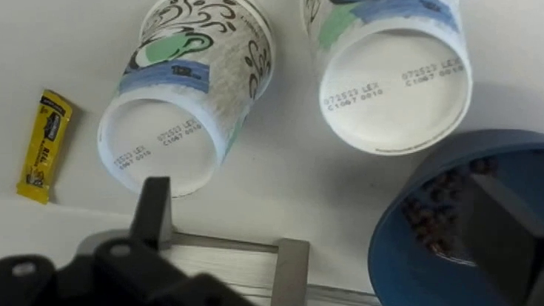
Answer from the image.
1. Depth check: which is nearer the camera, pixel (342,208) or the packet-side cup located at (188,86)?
The packet-side cup located at (188,86).
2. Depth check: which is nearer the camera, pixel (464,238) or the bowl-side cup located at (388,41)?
Pixel (464,238).
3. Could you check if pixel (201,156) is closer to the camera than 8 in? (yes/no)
No.
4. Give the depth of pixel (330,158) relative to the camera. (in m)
0.40 m.
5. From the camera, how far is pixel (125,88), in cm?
25 cm.
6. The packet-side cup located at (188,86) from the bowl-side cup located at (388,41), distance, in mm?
89 mm.
